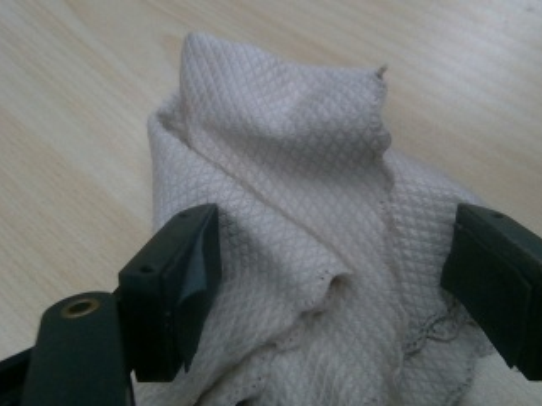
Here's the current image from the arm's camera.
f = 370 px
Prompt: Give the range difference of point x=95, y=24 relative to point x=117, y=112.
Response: approx. 0.022 metres

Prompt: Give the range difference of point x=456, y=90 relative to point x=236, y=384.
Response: approx. 0.055 metres

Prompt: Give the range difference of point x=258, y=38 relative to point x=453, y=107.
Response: approx. 0.023 metres

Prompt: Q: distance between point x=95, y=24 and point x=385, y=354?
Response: approx. 0.176 metres

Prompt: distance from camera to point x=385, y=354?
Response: approx. 0.078 metres

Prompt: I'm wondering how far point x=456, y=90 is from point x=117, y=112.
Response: approx. 0.131 metres

